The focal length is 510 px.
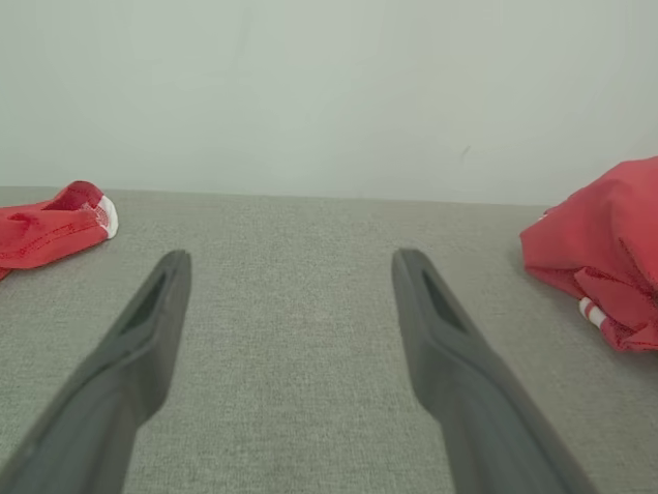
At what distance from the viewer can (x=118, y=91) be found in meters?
0.540

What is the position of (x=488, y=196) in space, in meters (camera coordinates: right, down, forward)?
(0.204, -0.065, 0.660)

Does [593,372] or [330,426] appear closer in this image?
[330,426]

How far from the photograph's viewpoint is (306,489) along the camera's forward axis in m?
0.199

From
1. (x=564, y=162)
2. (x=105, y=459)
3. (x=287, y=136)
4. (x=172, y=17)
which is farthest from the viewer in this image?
(x=564, y=162)

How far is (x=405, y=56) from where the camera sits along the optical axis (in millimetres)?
565

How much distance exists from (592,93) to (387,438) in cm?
55.1

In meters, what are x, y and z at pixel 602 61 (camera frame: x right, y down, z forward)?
(0.314, -0.213, 0.595)

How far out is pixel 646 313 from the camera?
0.907ft

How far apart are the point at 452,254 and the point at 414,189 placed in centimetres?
28.4

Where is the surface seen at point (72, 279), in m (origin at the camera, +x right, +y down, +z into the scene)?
(-0.159, 0.020, 0.296)

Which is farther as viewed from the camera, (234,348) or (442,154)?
(442,154)

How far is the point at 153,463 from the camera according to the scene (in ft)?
0.655

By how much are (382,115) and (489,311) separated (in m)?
0.345

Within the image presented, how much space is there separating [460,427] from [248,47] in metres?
0.534

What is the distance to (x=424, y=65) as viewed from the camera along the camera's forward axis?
57.3 cm

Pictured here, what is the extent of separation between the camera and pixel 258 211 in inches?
16.02

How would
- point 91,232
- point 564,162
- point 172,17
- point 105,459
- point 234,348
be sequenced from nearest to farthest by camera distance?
point 105,459, point 234,348, point 91,232, point 172,17, point 564,162

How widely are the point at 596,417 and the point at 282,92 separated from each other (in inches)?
17.63

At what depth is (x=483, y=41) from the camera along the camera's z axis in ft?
1.866

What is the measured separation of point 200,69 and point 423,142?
0.902 feet

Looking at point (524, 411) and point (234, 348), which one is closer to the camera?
point (524, 411)

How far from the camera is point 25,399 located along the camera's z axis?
0.217 meters
